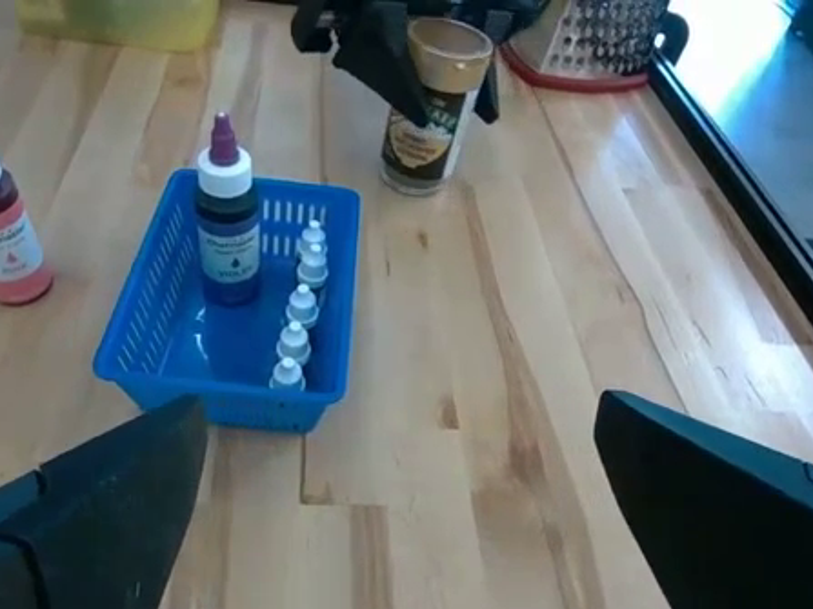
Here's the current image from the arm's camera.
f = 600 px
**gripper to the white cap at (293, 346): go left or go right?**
left

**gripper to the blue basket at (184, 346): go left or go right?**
left

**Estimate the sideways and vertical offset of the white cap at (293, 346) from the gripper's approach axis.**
left 4.4cm; down 5.8cm

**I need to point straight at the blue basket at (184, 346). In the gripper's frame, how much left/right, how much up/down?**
left 11.2cm; down 7.5cm

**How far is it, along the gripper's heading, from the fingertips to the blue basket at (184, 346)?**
22.0cm

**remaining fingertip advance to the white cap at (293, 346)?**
18.0cm

